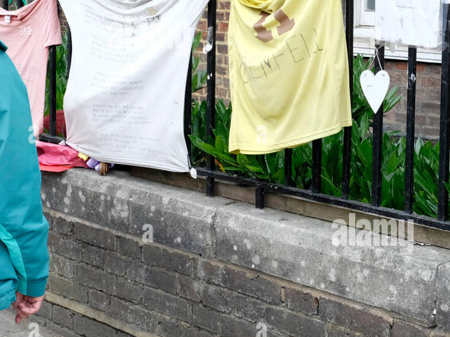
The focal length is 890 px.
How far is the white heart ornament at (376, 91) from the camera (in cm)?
337.5
